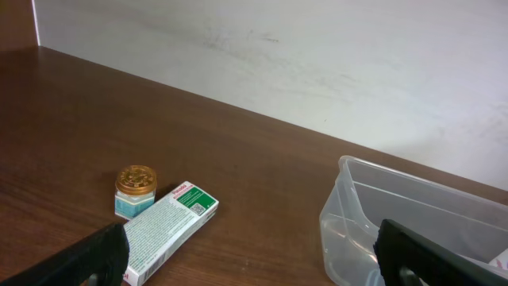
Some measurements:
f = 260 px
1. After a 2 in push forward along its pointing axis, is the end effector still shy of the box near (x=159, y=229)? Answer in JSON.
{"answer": true}
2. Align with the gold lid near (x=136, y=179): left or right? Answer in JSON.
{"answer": "left"}
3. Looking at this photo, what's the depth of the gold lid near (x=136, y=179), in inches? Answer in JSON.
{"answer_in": 10.5}
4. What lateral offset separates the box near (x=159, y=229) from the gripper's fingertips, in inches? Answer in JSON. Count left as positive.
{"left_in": 3.6}
